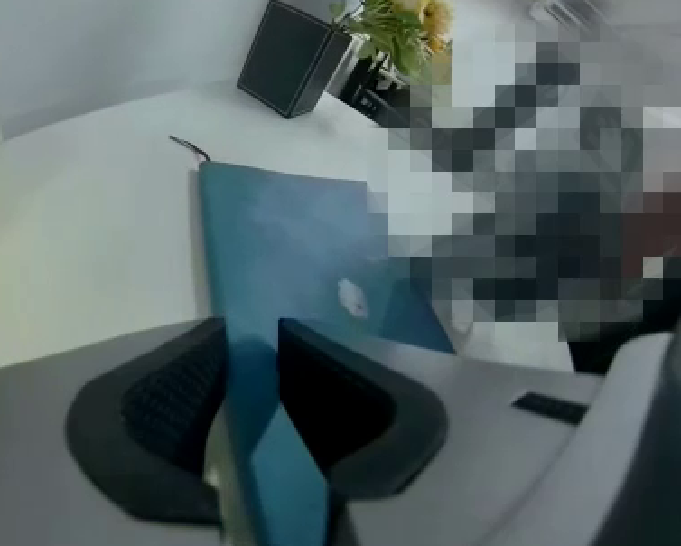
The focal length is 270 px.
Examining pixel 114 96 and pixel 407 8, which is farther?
pixel 114 96

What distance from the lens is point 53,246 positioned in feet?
0.274

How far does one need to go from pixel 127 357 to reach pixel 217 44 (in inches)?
25.71

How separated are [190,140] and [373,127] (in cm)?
37.6

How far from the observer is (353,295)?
173mm

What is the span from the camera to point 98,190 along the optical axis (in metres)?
0.109

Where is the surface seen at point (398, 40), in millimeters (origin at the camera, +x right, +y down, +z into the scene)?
(90, -266, 260)

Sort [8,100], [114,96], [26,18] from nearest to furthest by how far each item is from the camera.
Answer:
1. [26,18]
2. [8,100]
3. [114,96]

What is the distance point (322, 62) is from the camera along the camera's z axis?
246mm

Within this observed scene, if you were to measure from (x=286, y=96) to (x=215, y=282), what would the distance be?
0.250 metres

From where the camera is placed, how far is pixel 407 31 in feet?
0.830

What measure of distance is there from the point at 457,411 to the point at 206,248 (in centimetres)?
13.1

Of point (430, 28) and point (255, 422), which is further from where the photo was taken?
point (430, 28)

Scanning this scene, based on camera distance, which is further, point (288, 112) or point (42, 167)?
point (288, 112)

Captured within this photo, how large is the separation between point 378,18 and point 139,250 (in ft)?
1.197

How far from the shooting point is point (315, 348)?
98mm

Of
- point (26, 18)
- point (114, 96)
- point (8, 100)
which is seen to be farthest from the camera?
point (114, 96)

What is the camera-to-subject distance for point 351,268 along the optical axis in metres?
0.180

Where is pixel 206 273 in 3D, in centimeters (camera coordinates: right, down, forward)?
(-7.0, 0.3, 13.5)

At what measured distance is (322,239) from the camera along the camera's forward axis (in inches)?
7.09

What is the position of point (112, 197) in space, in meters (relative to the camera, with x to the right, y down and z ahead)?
(-0.127, -0.036, 0.114)

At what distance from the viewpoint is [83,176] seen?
0.345 ft

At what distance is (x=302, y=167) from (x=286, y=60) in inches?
5.35
